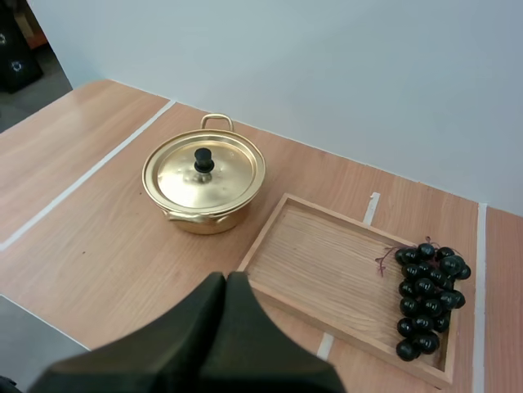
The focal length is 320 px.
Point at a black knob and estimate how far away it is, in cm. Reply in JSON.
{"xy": [204, 164], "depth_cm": 43.0}
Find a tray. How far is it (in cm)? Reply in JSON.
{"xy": [309, 264], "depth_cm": 42.9}
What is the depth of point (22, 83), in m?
2.02
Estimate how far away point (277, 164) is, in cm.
56.4
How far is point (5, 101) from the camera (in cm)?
191.8
